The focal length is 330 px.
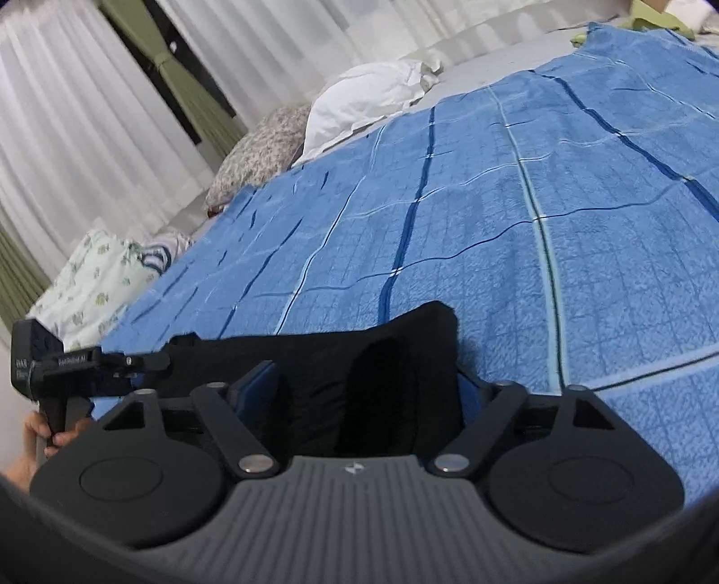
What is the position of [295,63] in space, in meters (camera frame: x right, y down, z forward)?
(-0.311, -1.124, 1.426)

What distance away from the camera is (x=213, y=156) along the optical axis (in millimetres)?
1751

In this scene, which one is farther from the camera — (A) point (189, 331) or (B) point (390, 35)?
(B) point (390, 35)

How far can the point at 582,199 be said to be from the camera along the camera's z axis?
0.168 meters

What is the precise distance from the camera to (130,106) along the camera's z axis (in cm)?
137.6

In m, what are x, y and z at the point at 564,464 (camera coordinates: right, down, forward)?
(0.040, 0.035, 0.048)

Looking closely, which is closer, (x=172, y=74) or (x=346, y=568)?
(x=346, y=568)

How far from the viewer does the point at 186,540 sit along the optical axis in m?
0.034

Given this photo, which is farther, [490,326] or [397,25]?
[397,25]

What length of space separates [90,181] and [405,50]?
5.293 feet

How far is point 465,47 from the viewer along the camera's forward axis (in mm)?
1164

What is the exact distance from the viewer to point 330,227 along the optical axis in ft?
1.222

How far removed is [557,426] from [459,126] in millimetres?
426

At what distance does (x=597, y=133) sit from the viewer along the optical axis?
214 mm

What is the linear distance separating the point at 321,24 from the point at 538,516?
1.760 metres

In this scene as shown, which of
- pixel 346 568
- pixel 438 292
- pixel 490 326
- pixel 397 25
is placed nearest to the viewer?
pixel 346 568

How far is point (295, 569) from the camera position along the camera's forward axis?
0.032m

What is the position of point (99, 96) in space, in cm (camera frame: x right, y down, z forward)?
(-141.0, -102.5, 121.2)

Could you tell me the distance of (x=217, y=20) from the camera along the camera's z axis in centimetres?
130.3

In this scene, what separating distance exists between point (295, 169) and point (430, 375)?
83.9 centimetres

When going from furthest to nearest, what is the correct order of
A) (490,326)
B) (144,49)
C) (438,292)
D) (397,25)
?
(144,49), (397,25), (438,292), (490,326)

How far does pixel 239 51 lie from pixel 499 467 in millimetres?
2006

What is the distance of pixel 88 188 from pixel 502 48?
199.9 centimetres
